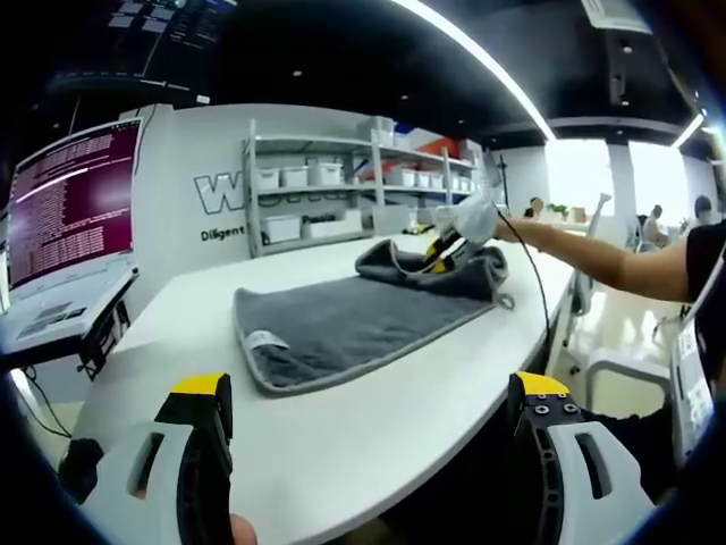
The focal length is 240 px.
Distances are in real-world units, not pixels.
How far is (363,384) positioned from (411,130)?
4792mm

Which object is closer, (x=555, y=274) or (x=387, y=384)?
(x=387, y=384)

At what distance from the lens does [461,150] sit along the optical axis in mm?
4800

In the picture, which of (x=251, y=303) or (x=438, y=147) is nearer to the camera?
(x=251, y=303)

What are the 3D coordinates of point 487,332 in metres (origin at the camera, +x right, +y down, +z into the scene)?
(0.149, 0.076, 0.270)

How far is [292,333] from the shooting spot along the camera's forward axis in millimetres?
301

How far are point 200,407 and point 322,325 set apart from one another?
256mm

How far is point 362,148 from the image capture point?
2.84 metres

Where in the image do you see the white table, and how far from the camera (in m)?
[374,432], 0.149 m

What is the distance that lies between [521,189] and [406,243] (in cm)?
567.4

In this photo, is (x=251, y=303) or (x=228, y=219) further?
(x=228, y=219)

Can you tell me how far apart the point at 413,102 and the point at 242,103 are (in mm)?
2543

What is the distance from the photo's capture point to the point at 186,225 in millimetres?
2082

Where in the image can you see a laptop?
(68, 216)

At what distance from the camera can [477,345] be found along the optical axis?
246 mm

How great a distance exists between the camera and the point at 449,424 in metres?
0.15

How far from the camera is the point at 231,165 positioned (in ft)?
7.58

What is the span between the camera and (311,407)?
17.7 cm

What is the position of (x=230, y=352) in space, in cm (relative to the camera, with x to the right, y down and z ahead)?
(-17.8, 10.5, 26.3)

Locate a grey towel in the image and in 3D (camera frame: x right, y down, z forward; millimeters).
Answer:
(340, 324), at (-37, 72, 323)
